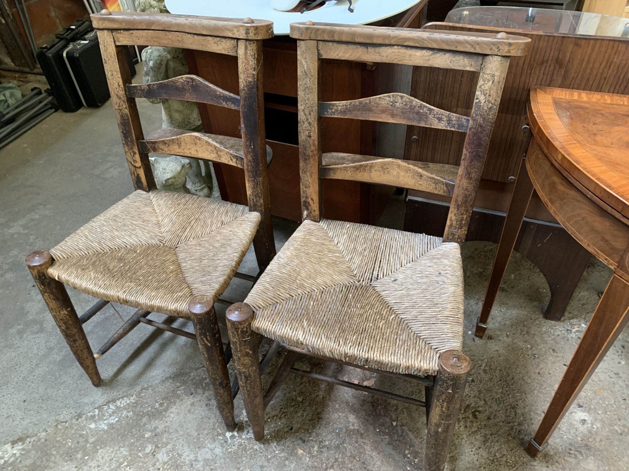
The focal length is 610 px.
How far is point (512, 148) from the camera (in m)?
1.34
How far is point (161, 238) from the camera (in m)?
1.32
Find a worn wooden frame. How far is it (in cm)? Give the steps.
Pixel: (177, 145)
Endpoints: (99, 384), (196, 19)
Apparent size = sqrt((196 - 99)^2 + (384 - 19)^2) = 378 px
Actual size: about 78.5 cm
Depth = focal length * actual size / apparent size = 610 * 78.5 / 378 = 126.7 cm
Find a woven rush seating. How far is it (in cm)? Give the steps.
Pixel: (364, 296)
Endpoints: (255, 285), (462, 307)
Apparent size = sqrt((462 - 255)^2 + (307 - 285)^2) = 208 px
Actual size: about 39.3 cm
Depth = focal length * actual size / apparent size = 610 * 39.3 / 208 = 115.3 cm
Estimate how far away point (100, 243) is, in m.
1.28
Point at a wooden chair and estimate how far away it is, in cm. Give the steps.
Pixel: (158, 220)
Endpoints: (99, 384), (202, 19)
Apparent size = sqrt((202 - 99)^2 + (384 - 19)^2) = 379 px
Actual size: about 79.0 cm
Depth = focal length * actual size / apparent size = 610 * 79.0 / 379 = 127.2 cm
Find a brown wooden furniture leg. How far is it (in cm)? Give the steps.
Pixel: (505, 243)
Endpoints: (478, 337), (524, 157)
Apparent size = sqrt((524 - 478)^2 + (337 - 157)^2) = 186 px
Actual size: about 41.3 cm
Depth = focal length * actual size / apparent size = 610 * 41.3 / 186 = 135.4 cm
